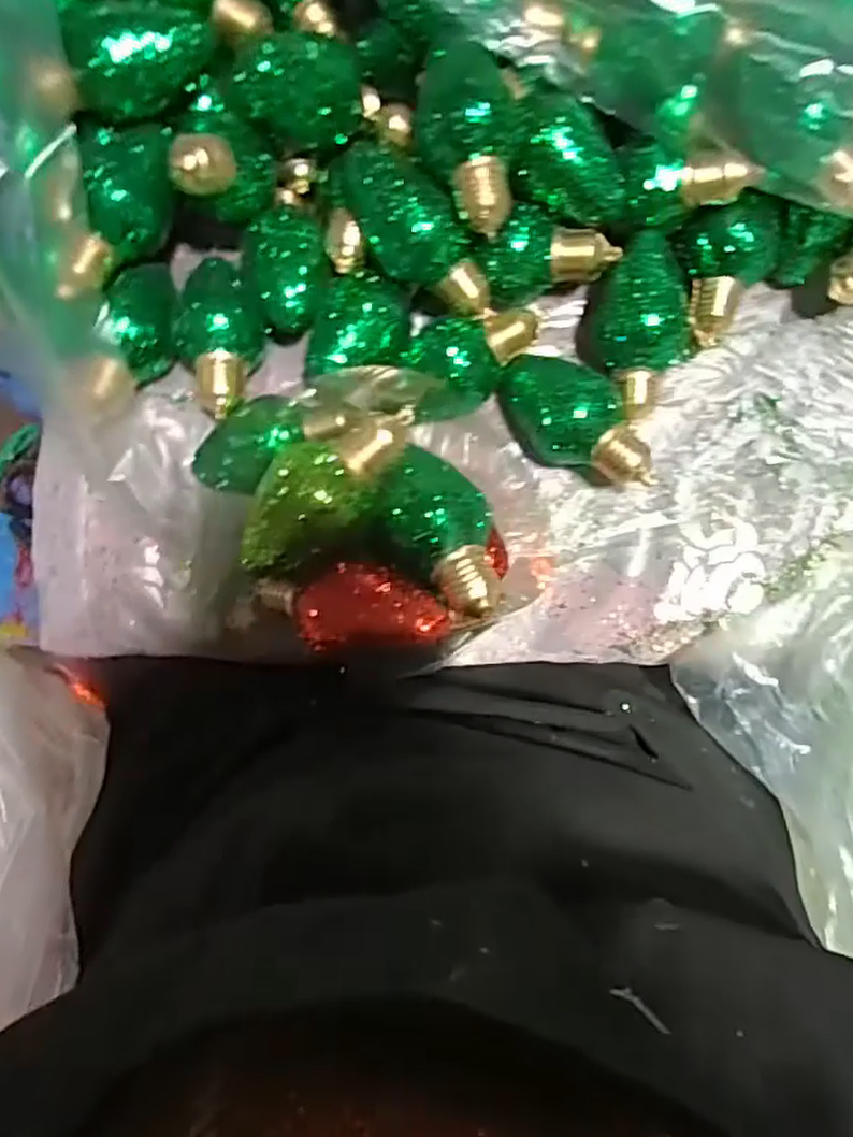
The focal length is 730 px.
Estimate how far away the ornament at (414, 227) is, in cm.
37.9
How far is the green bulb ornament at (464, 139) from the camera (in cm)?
36.7
